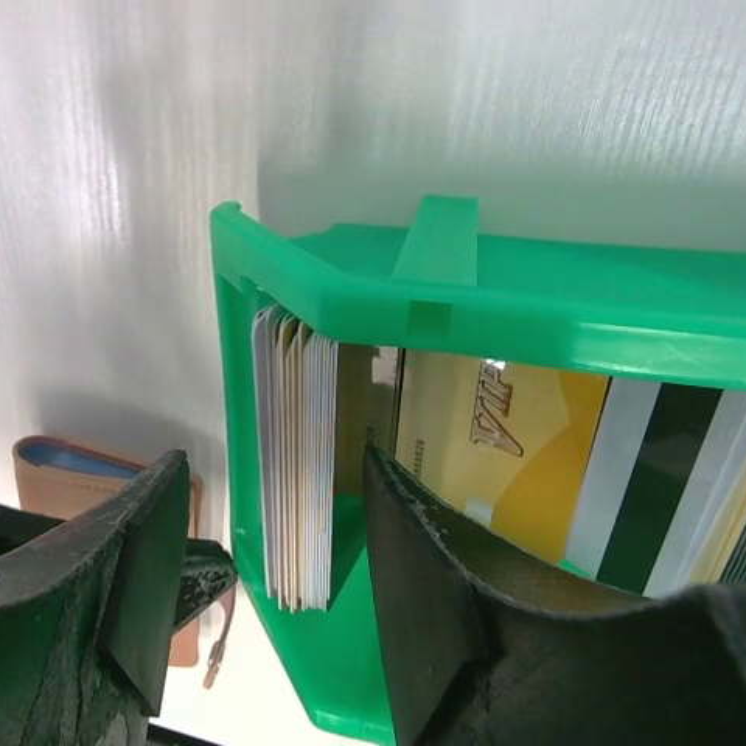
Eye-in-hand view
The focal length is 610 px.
**distance left right from fingers to the green tray at x=684, y=317 (cm)?**
right: 6.4 centimeters

